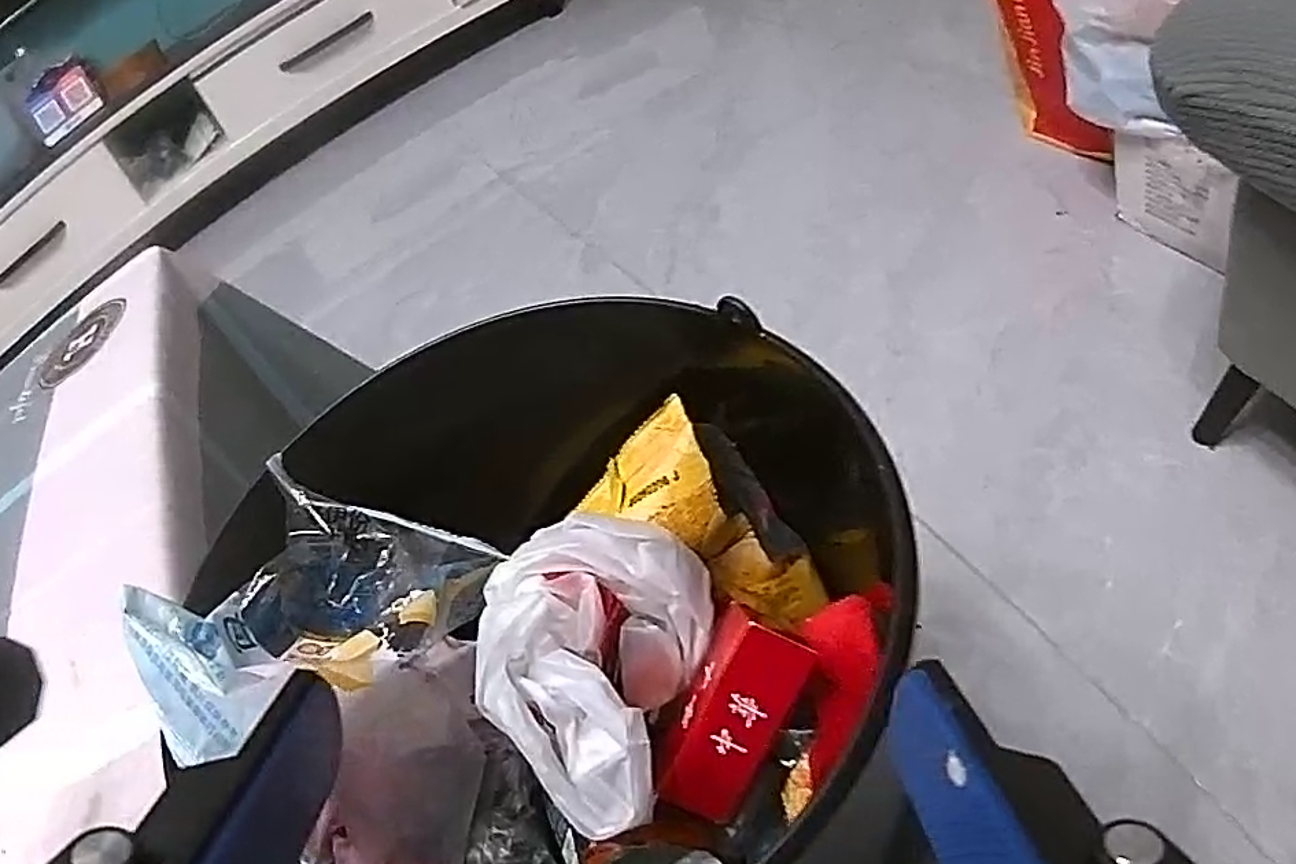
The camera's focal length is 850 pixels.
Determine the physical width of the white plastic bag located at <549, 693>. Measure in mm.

about 53 millimetres

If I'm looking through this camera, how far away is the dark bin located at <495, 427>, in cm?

about 30.4 centimetres

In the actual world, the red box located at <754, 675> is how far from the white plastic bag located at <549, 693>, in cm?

about 5.3 centimetres

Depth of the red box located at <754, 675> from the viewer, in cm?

about 21.0 centimetres

